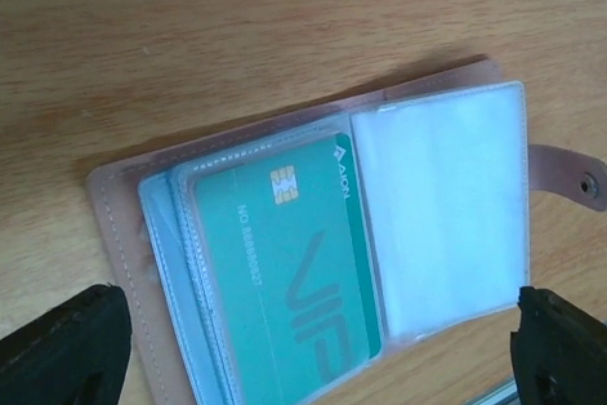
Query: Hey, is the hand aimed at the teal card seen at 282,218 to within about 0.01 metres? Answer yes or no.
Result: No
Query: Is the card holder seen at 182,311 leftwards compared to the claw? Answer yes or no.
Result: Yes
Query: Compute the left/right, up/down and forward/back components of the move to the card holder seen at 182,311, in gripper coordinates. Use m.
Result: 0.041 metres left, 0.040 metres down, 0.040 metres forward
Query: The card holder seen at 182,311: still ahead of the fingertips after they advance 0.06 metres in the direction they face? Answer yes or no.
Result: No
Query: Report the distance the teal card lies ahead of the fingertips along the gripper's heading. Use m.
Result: 0.059 metres
